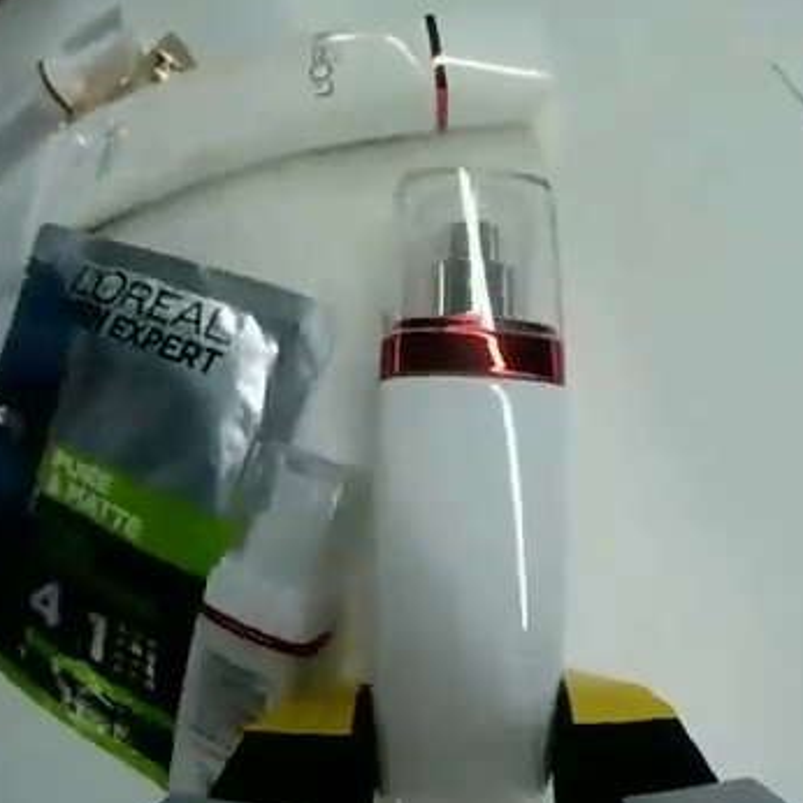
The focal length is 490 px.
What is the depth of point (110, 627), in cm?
11.4
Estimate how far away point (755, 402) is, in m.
0.13
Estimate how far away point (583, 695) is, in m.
0.09
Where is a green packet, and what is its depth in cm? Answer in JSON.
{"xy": [154, 377], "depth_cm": 11.8}
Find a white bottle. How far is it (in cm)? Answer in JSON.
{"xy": [469, 488], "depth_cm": 9.4}
